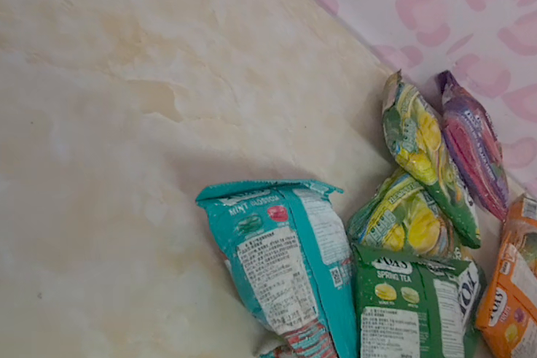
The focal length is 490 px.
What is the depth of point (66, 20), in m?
0.32
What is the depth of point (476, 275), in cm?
49.6
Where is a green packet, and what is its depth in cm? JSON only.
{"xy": [416, 297], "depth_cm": 37.6}
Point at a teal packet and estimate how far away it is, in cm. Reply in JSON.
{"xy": [275, 222], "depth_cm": 32.0}
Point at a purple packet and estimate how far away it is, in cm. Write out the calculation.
Pixel: (470, 133)
Opposite edges: (444, 71), (502, 220)
Span in the image = sqrt((502 - 444)^2 + (220 - 71)^2) = 160 px
Real span ≈ 18.3 cm
Depth = focal length * real span / span in the image = 490 * 18.3 / 160 = 56.0 cm
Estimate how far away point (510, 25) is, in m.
0.54
